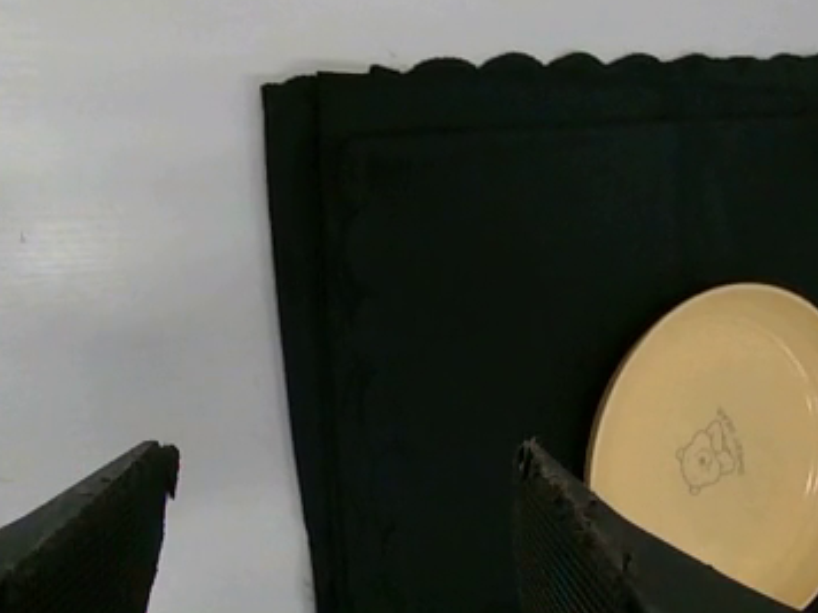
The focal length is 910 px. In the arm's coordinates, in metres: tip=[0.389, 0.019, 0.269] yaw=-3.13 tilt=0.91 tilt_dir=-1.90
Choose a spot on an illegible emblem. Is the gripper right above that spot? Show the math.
Illegible emblem: at (706, 455)
Where the gripper would land: (121, 368)
Gap right in the picture ≈ 0.318 m
Gap up in the picture ≈ -0.053 m
Picture right, in the arm's axes = (cos(yaw), sin(yaw)) = (cos(-3.13), sin(-3.13)) = (-1.000, -0.012)
Picture up, in the arm's axes = (-sin(yaw), cos(yaw)) = (0.012, -1.000)
Move = gap right × picture right + gap up × picture up = 0.318 × (-1.000, -0.012) + (-0.053) × (0.012, -1.000) = (-0.319, 0.049) m
Target = tip + move = (0.389, 0.019) + (-0.319, 0.049) = (0.070, 0.068) m
Distance to move = √((-0.319)² + 0.049²) = 0.323 m
Lined up (within 0.02 m)? 0.323 ≥ 0.02, so no
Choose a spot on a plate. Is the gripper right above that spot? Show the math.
Plate: at (782, 350)
Where the gripper would land: (121, 368)
Gap right in the picture ≈ 0.365 m
Gap up in the picture ≈ 0.007 m
Picture right, in the arm's axes = (cos(yaw), sin(yaw)) = (cos(-3.13), sin(-3.13)) = (-1.000, -0.012)
Picture up, in the arm's axes = (-sin(yaw), cos(yaw)) = (0.012, -1.000)
Move = gap right × picture right + gap up × picture up = 0.365 × (-1.000, -0.012) + 0.007 × (0.012, -1.000) = (-0.365, -0.011) m
Target = tip + move = (0.389, 0.019) + (-0.365, -0.011) = (0.024, 0.008) m
Distance to move = √((-0.365)² + (-0.011)²) = 0.365 m
Lined up (within 0.02 m)? 0.365 ≥ 0.02, so no
